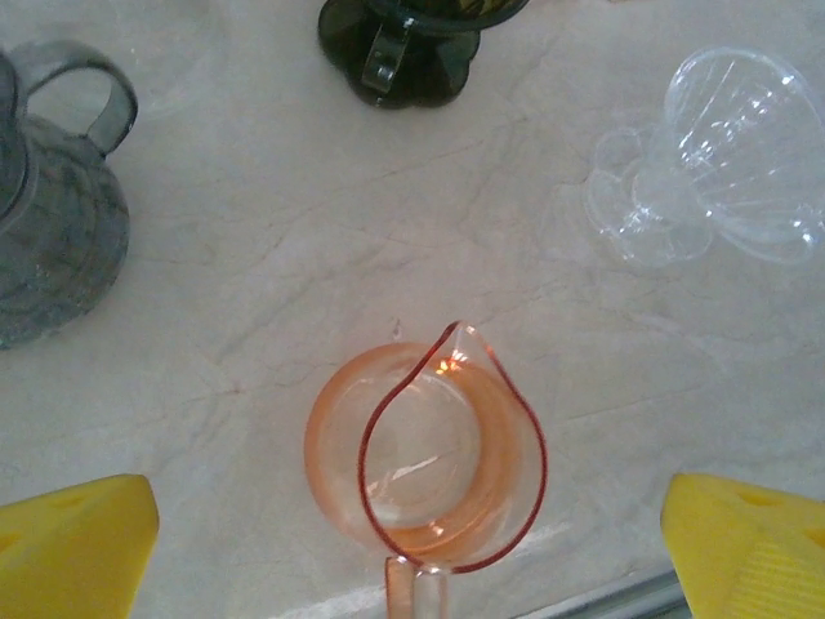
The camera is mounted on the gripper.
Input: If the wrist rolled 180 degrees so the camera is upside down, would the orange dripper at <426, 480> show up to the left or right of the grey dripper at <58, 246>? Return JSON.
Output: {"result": "left"}
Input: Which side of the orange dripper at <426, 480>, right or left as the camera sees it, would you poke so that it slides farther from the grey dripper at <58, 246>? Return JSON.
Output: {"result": "left"}
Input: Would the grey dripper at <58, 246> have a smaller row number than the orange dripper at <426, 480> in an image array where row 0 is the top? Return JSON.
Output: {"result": "yes"}
